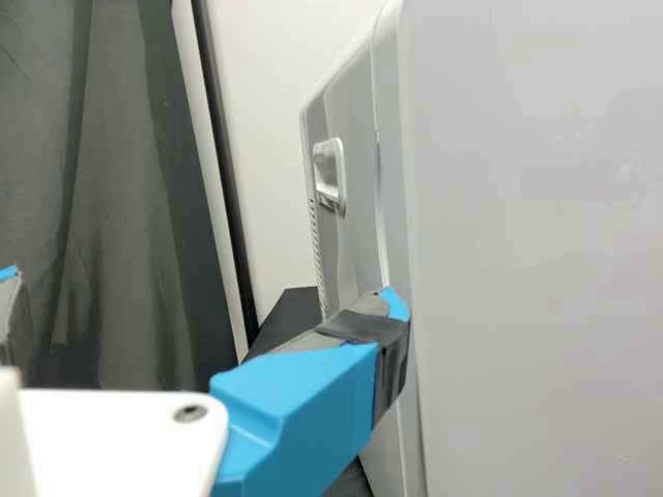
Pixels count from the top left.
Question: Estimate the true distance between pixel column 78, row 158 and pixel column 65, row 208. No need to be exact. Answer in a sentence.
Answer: My estimate is 9 cm.

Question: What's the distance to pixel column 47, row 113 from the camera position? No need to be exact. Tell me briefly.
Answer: Estimated at 78 cm.

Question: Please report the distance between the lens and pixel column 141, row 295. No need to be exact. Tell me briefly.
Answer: Looks like 84 cm.

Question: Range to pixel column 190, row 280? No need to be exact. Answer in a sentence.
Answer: Pixel column 190, row 280 sits about 90 cm away.

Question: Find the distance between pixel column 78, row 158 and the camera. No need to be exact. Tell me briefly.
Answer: 80 cm, roughly.

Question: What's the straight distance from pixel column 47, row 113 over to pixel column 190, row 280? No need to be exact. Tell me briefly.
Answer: roughly 37 cm

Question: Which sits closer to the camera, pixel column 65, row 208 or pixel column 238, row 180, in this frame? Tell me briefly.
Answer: Looks like pixel column 65, row 208.

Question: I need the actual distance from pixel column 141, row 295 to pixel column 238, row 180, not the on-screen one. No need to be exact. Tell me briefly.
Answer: roughly 30 cm

